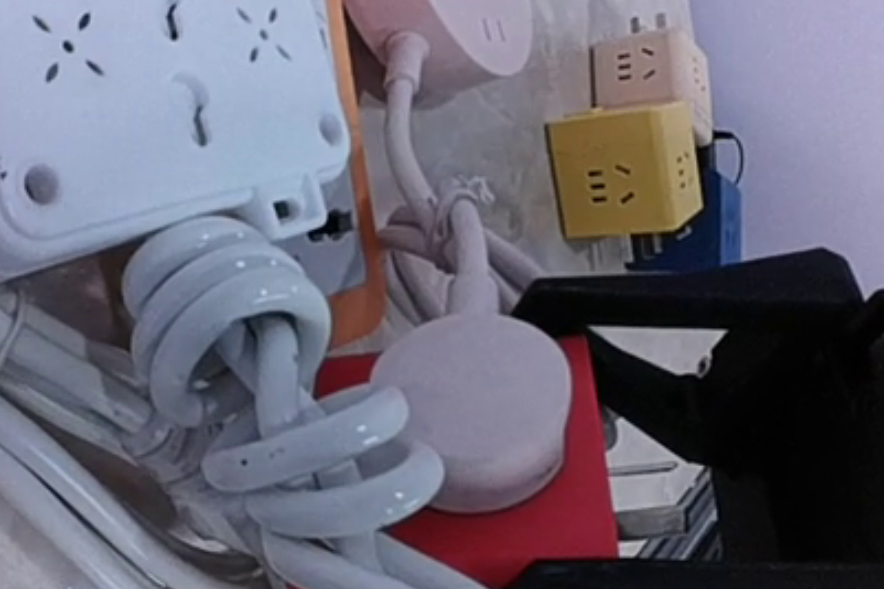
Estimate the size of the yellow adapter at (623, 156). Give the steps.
Physical span ≈ 6.0 cm
Edge pixels: (618, 108), (632, 233)
Span in pixels = sqrt((632 - 618)^2 + (233 - 108)^2) = 126 px
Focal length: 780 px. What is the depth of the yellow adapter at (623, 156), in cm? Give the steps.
Depth = focal length * physical span / span in pixels = 780 * 6.0 / 126 = 37.1 cm
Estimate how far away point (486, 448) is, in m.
0.127
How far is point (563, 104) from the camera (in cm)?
39.0
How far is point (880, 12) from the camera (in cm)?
59.3
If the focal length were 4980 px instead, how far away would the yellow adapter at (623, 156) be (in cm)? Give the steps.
Depth = focal length * physical span / span in pixels = 4980 * 6.0 / 126 = 237.1 cm
